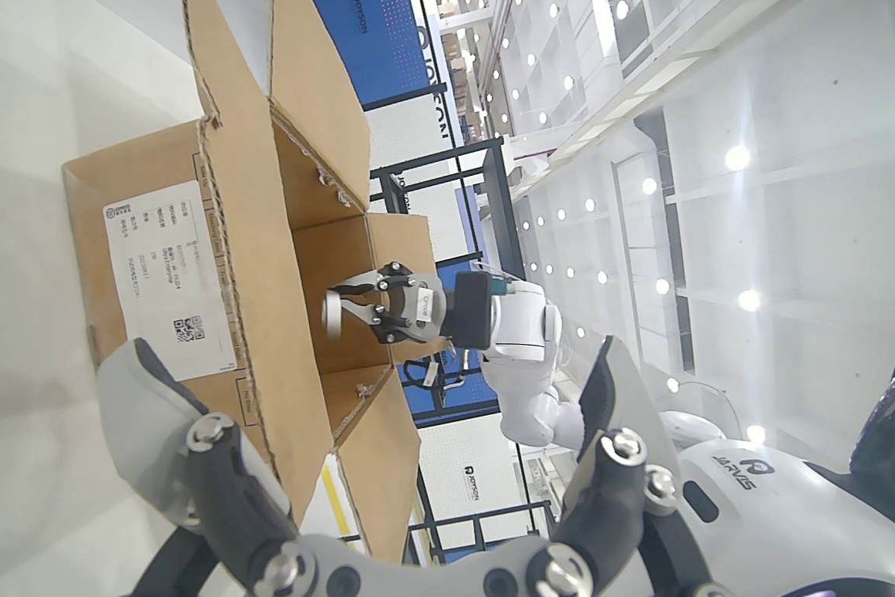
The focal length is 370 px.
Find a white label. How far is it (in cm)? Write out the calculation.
Pixel: (163, 263)
Edge pixels: (148, 193), (188, 378)
Size in the image = sqrt((188 - 148)^2 + (378 - 193)^2) = 189 px
Real size ≈ 12.7 cm
Distance from the camera = focal length * real size / size in the image = 370 * 12.7 / 189 = 24.9 cm
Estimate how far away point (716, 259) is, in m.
4.32
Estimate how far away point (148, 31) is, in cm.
126.4
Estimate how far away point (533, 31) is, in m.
5.49
